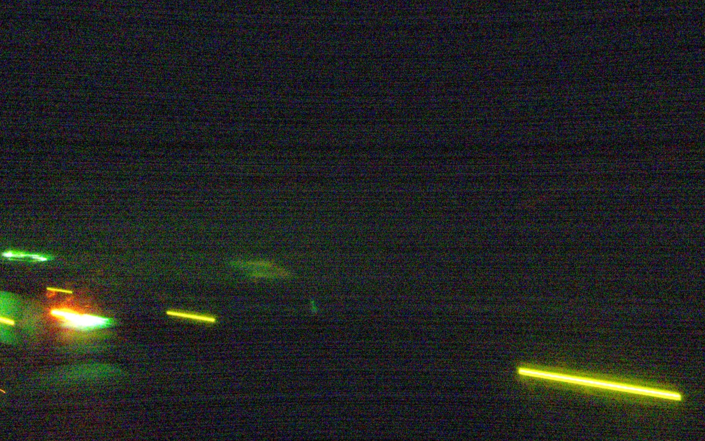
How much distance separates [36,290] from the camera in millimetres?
5639

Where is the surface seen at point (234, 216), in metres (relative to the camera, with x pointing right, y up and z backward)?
(-0.88, 0.02, -3.06)

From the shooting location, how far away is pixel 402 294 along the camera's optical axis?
2.28 metres

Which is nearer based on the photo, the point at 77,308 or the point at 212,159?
the point at 212,159

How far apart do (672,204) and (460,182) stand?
90 cm

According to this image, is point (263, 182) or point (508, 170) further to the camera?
point (263, 182)

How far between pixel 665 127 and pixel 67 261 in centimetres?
528

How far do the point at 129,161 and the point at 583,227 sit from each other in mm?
3801

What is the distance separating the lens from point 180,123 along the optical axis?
11.3ft

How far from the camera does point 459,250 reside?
210cm

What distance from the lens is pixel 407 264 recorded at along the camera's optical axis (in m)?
2.25

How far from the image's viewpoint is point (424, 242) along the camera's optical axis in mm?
2209

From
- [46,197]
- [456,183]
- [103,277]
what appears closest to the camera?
[456,183]

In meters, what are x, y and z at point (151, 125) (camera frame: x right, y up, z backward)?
(-1.81, 0.82, -3.76)

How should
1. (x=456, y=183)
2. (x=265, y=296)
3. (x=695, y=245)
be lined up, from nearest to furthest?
(x=695, y=245) → (x=456, y=183) → (x=265, y=296)

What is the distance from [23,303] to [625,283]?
250 inches

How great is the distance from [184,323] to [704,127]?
3565 millimetres

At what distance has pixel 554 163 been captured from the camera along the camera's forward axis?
187 cm

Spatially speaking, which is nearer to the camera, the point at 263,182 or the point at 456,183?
the point at 456,183

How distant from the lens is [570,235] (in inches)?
72.3

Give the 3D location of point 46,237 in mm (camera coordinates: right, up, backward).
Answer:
(-3527, -195, -4798)

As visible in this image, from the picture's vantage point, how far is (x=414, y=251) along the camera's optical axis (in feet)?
7.31

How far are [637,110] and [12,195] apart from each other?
668cm
